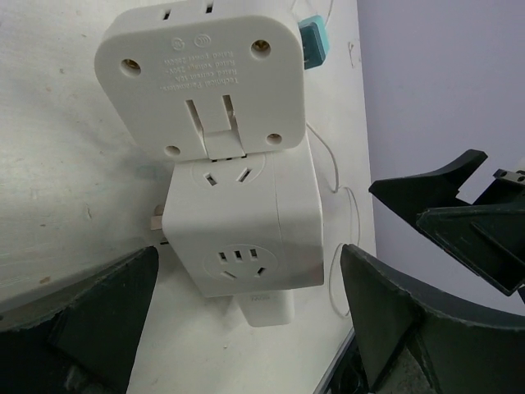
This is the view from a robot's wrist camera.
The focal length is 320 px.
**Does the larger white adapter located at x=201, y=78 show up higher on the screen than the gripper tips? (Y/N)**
Y

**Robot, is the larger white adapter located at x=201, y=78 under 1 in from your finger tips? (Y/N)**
N

